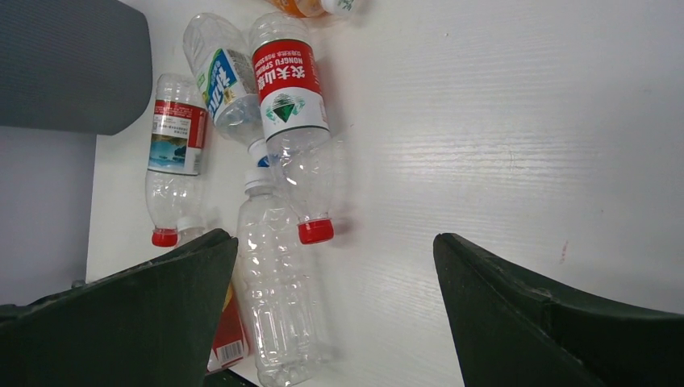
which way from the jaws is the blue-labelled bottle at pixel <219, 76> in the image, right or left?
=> Left.
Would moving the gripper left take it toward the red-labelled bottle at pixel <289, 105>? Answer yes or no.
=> Yes.
